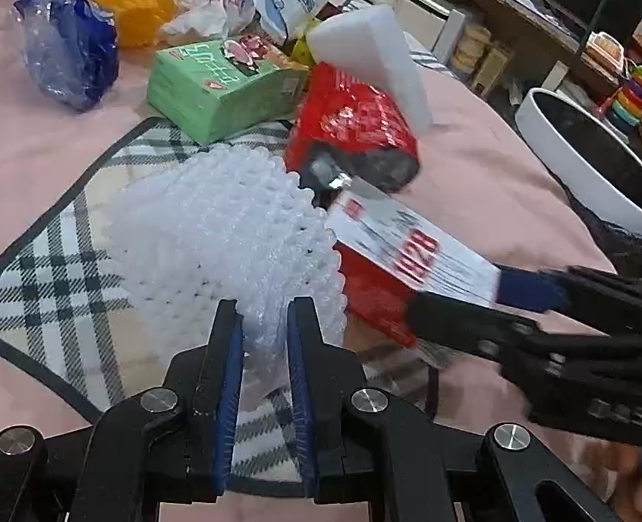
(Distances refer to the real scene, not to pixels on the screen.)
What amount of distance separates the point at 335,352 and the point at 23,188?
153 mm

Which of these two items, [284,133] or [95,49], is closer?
[95,49]

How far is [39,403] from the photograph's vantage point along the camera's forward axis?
0.412 ft

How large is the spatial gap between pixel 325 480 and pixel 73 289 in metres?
0.125

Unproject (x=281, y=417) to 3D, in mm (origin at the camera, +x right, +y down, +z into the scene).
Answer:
(-12, 55, 159)

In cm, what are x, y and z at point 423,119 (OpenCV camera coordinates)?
(6.0, -7.9, 25.7)

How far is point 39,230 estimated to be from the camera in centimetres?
16.1

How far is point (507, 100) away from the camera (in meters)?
1.420

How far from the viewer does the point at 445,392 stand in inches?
7.66

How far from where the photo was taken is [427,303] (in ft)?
0.565

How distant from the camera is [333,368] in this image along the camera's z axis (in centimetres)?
9.4

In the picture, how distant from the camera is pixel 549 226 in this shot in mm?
314

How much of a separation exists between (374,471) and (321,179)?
15.5cm

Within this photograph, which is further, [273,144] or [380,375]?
[273,144]

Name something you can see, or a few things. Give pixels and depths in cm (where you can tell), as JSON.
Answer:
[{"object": "white foam fruit net", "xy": [222, 226]}, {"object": "red snack bag", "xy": [350, 127], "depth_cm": 21.3}, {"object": "white bin", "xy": [594, 166]}]

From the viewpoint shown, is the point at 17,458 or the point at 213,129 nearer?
the point at 17,458

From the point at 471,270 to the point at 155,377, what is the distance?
13.8 centimetres

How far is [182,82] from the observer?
0.211 m
